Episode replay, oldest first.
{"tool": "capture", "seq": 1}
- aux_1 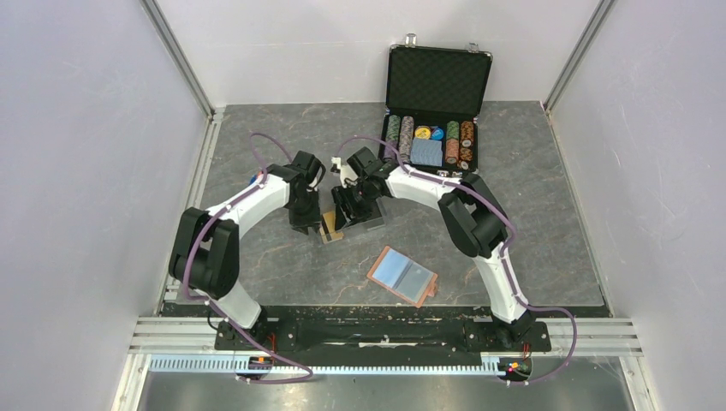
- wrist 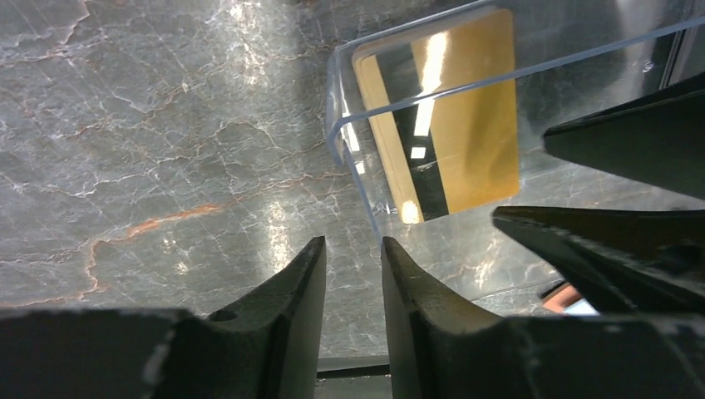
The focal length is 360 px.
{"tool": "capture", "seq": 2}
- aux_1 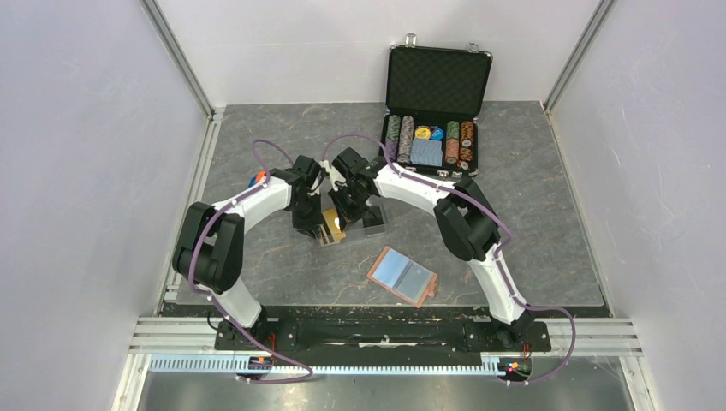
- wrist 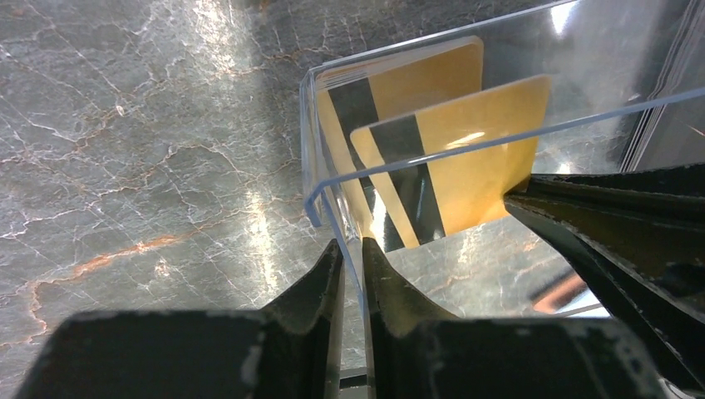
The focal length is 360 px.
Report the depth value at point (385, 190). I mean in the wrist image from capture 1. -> 18.5 cm
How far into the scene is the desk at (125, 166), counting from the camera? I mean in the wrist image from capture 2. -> 13.4 cm
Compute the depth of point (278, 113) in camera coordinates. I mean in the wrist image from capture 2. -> 12.9 cm
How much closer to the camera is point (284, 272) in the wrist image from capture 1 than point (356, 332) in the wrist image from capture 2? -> 14.3 cm
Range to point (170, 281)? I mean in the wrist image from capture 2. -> 18.1 cm
